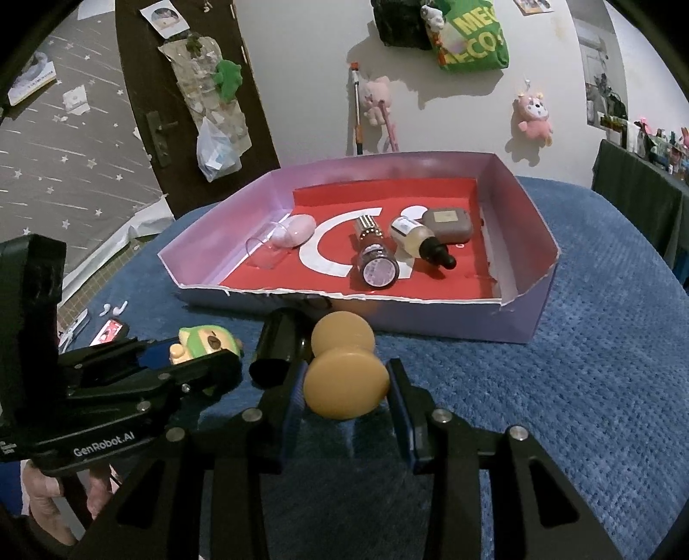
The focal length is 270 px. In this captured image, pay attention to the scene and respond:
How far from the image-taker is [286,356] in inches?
5.36

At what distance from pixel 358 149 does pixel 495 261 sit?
1163 millimetres

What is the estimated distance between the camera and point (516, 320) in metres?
0.126

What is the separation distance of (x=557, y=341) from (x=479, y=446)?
0.395 ft

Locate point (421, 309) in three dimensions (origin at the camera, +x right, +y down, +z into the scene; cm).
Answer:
(4.1, 0.6, 14.0)

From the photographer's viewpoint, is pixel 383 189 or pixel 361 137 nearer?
pixel 383 189

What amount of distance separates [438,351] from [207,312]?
0.211 metres

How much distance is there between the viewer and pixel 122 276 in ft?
1.326

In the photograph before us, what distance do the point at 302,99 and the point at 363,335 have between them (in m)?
1.504

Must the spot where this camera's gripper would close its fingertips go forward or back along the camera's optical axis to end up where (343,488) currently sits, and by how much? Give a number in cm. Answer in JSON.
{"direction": "back", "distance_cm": 2.4}

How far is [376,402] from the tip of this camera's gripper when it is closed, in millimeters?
27

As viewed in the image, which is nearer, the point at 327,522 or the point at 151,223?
the point at 327,522

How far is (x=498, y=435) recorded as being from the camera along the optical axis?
68mm

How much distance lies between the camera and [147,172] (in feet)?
2.218

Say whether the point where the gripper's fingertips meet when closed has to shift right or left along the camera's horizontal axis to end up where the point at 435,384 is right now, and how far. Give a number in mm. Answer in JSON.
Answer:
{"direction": "right", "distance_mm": 50}

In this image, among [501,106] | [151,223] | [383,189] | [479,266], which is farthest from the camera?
[501,106]

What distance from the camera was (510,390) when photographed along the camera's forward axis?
0.121 meters

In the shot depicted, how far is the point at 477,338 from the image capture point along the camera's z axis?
0.493 ft

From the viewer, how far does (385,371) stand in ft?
0.349

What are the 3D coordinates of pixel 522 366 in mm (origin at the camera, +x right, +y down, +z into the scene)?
(106, 41, 129)

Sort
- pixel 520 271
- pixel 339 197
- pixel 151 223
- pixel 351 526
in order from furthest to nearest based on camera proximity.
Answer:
1. pixel 151 223
2. pixel 339 197
3. pixel 520 271
4. pixel 351 526

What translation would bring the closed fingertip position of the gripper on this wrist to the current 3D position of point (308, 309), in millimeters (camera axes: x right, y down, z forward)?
(-25, -30, 38)

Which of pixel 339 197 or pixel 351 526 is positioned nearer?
pixel 351 526

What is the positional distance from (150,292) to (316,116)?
132.3 cm

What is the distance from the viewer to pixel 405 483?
0.101 metres

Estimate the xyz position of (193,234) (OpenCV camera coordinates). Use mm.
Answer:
(-166, -70, 249)

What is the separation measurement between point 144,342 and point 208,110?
1.237m
